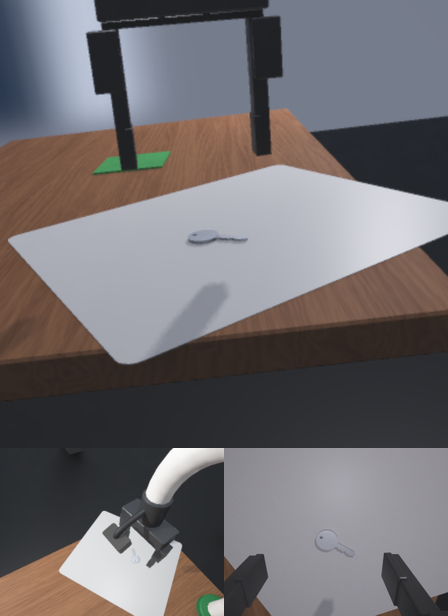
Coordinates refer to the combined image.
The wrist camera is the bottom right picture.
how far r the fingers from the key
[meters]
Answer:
0.068
